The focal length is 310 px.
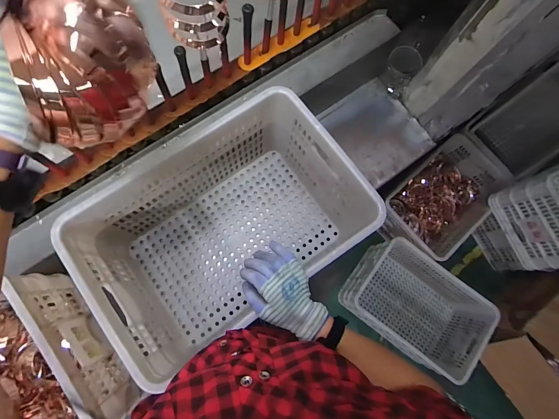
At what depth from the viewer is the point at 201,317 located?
0.780 metres

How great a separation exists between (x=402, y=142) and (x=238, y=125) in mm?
568

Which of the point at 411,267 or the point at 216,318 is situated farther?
the point at 411,267

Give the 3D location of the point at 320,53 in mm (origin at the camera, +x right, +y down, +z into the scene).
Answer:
(104, -398, 785)

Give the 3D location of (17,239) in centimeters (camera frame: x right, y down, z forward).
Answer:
(-51.5, 5.9, 60.5)

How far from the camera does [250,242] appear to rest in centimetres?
83.7

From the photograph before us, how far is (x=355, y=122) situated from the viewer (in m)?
0.964

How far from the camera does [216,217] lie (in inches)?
33.10

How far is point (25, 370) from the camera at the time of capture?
590 millimetres

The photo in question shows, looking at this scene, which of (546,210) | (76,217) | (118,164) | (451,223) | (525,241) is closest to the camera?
(76,217)

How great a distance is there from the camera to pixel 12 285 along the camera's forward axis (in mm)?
512

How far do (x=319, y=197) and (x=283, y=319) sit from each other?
16.19 inches

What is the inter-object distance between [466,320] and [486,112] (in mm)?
955

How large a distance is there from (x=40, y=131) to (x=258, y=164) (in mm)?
615

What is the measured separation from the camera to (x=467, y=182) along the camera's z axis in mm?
1591

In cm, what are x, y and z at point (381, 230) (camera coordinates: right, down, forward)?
(52.1, 10.8, 156.3)

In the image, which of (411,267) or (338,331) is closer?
(338,331)

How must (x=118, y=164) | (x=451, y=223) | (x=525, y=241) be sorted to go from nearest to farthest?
1. (x=118, y=164)
2. (x=525, y=241)
3. (x=451, y=223)

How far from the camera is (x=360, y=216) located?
0.713m

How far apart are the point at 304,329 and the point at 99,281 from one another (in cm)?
38.6

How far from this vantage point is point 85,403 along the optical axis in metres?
0.494

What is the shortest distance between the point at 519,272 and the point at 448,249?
388mm

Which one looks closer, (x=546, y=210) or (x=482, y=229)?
(x=546, y=210)
